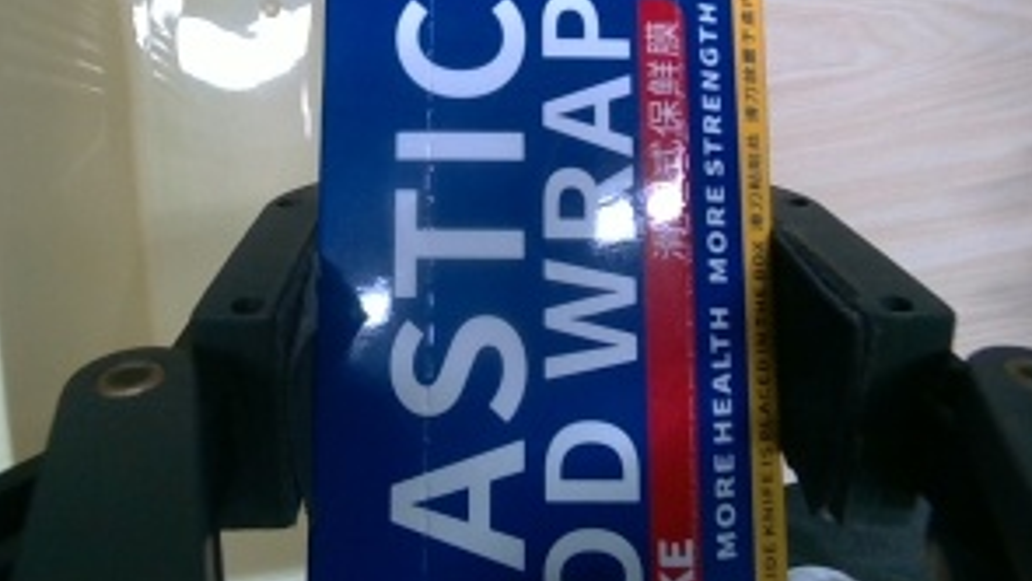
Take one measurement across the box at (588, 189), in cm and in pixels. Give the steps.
Actual size ≈ 5.2 cm
Opposite edges: (320, 189), (771, 189)
Size in pixels = 771 − 320 = 451 px
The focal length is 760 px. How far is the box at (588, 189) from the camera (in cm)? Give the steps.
Depth = focal length × actual size ÷ size in pixels = 760 × 5.2 ÷ 451 = 8.8 cm
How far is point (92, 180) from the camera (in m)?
0.293
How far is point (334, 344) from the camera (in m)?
0.083
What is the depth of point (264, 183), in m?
0.363
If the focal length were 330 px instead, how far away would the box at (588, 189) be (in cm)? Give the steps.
Depth = focal length × actual size ÷ size in pixels = 330 × 5.2 ÷ 451 = 3.8 cm
